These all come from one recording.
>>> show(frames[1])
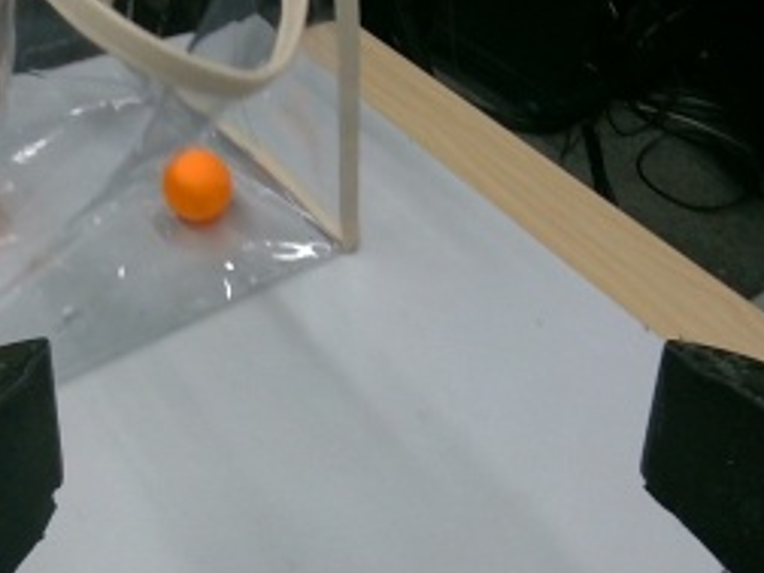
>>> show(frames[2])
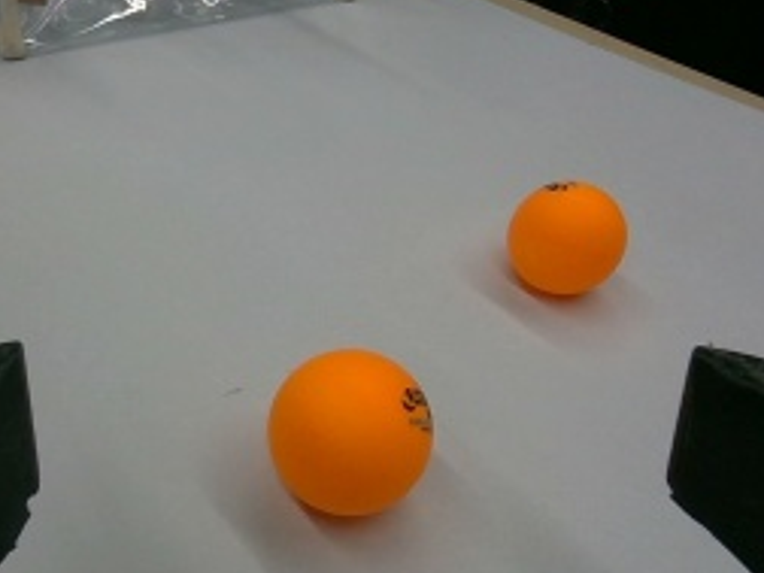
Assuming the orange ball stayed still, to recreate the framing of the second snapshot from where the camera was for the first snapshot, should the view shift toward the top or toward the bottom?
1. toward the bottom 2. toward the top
2
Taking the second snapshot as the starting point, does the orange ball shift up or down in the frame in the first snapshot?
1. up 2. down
1
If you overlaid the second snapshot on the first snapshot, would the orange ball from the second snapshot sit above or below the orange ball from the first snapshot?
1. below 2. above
1
